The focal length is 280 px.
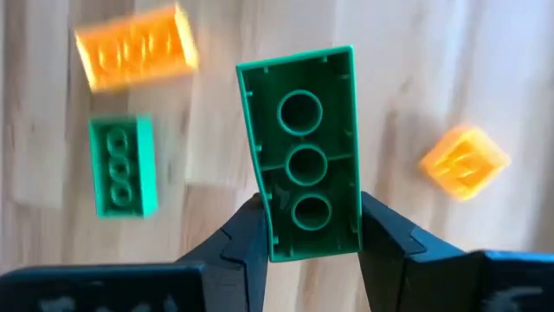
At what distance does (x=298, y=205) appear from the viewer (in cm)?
9.3

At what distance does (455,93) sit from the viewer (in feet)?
0.63

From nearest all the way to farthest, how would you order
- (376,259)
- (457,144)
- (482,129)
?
(376,259) < (457,144) < (482,129)

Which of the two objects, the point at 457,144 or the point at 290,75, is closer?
the point at 290,75

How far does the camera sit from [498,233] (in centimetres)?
20.1

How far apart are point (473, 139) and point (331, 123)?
0.14m

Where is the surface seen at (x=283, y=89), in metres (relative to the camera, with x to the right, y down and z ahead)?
(0.000, -0.019, 0.081)

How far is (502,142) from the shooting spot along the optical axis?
194 mm

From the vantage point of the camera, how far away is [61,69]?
7.55 inches

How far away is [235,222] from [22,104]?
0.21 meters

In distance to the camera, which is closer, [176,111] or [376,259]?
[376,259]

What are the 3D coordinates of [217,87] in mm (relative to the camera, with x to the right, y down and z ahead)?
(-44, -48, 193)

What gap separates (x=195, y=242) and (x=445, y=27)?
23.0cm

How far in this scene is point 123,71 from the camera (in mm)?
173

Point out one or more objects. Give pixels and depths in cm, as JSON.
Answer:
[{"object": "green block", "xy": [302, 148], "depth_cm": 8.9}]

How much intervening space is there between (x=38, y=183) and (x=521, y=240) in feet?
1.16

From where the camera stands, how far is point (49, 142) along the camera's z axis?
0.646 ft

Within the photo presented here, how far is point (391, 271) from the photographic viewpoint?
0.219 ft
